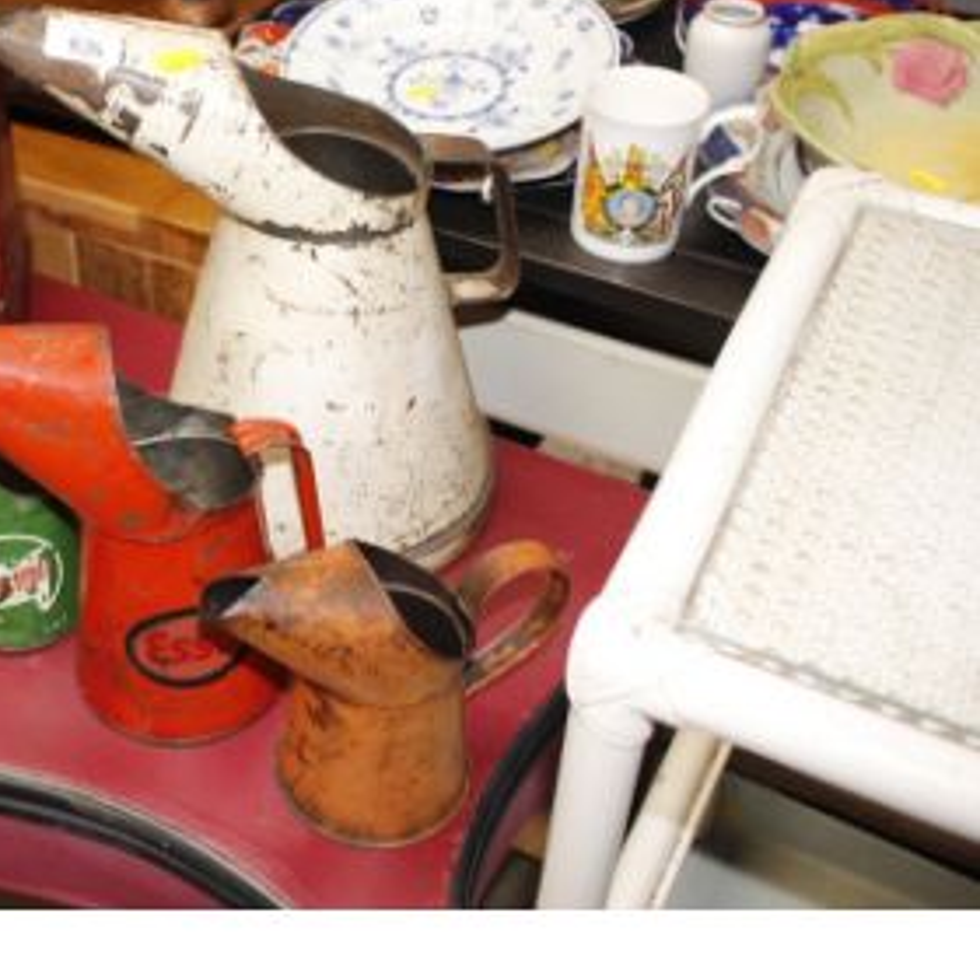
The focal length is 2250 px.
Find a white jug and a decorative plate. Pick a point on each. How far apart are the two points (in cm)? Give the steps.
White jug: pixel (299, 264), depth ≈ 114.7 cm
Decorative plate: pixel (460, 50), depth ≈ 148.6 cm
Difference in the image plane ≈ 20.1 cm
Depth difference = 148.6 - 114.7 = 33.9 cm
Straight-line distance = sqrt(difference in the image plane^2 + depth difference^2) = sqrt(20.1^2 + 33.9^2) = 39.4 cm
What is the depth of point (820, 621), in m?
0.957
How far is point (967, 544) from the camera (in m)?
0.978
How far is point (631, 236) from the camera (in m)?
1.367
